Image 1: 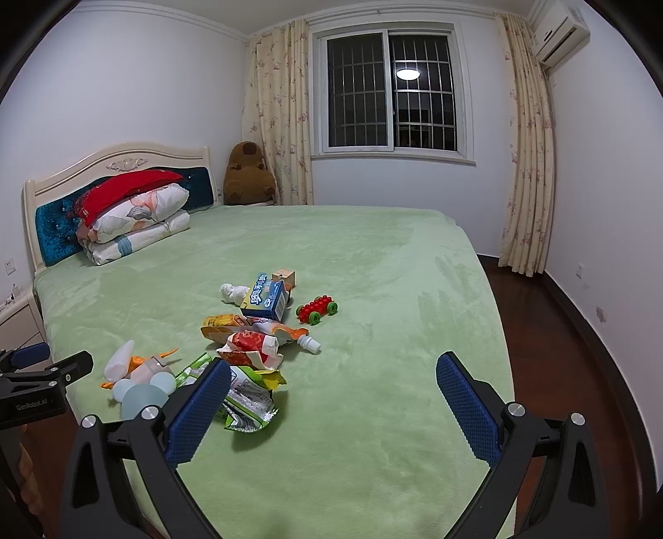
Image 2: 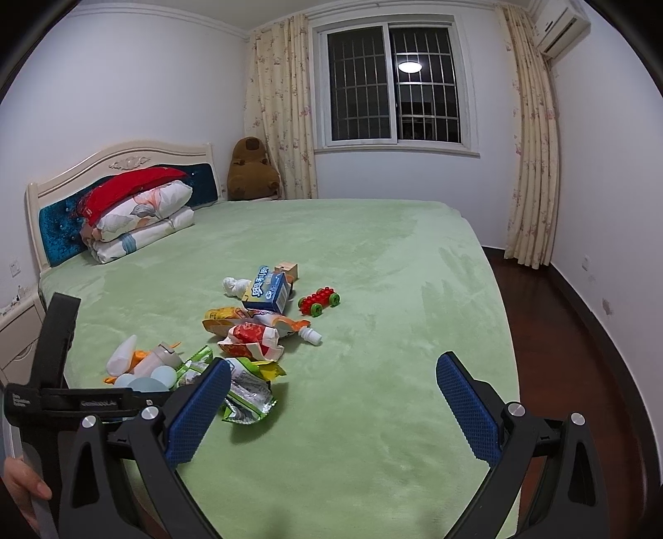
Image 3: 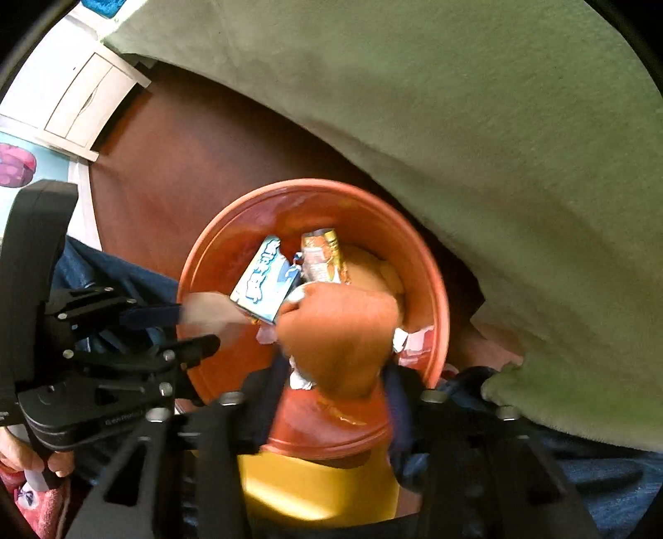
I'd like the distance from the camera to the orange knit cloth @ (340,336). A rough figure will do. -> 0.1 m.
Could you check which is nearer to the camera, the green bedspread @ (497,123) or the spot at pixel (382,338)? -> The green bedspread @ (497,123).
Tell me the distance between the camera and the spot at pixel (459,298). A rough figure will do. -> 0.4 m.
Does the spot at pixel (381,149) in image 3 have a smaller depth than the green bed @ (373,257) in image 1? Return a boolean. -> True
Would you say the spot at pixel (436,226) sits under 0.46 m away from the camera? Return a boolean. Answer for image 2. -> False
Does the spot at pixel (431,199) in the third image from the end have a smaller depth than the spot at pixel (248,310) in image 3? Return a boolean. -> False
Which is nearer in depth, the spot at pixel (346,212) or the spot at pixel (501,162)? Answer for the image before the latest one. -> The spot at pixel (346,212).
